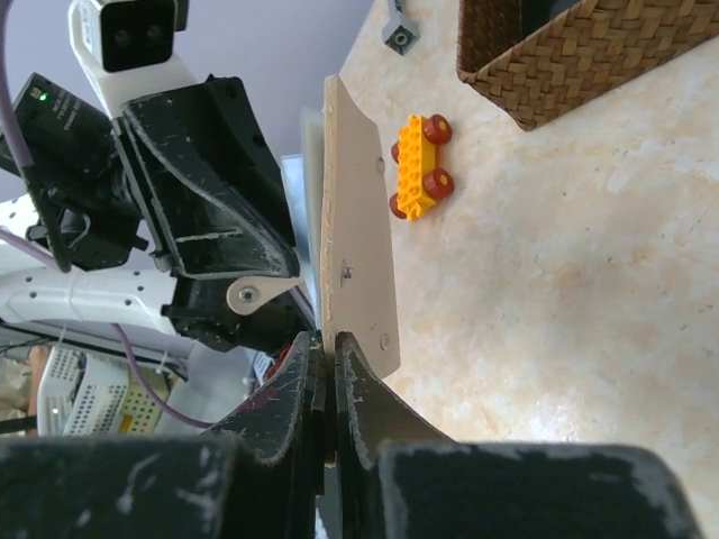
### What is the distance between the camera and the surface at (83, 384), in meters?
0.857 m

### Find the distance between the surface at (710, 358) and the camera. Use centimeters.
24.8 cm

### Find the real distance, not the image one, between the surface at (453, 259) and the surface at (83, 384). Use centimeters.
75.9 cm

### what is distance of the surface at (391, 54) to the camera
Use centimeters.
63.5 cm

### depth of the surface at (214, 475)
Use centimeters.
3.2 cm

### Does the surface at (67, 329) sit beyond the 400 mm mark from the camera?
Yes

